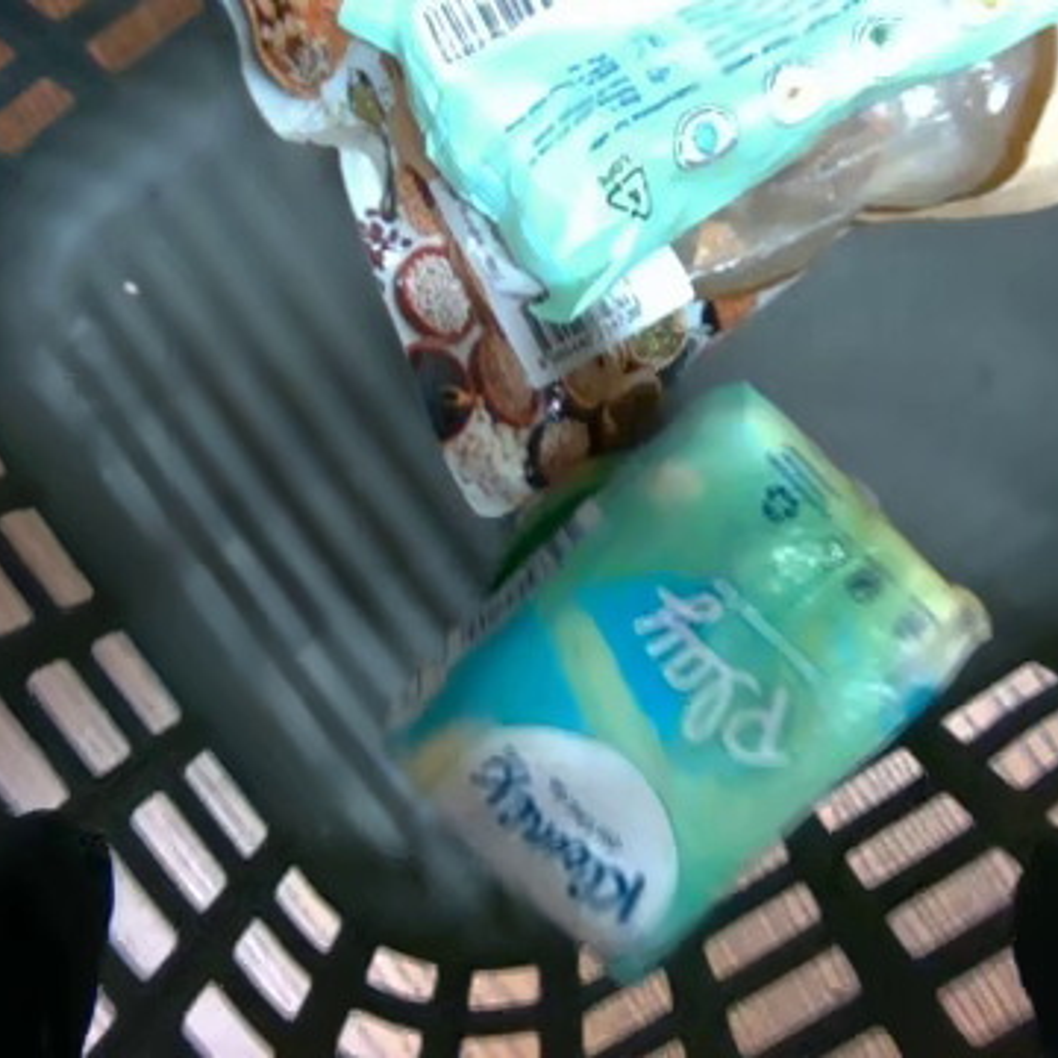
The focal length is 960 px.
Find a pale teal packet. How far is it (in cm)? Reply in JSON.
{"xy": [730, 633], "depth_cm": 12.8}
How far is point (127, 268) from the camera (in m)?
0.235
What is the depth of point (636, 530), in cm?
13.1
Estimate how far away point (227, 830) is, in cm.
21.7
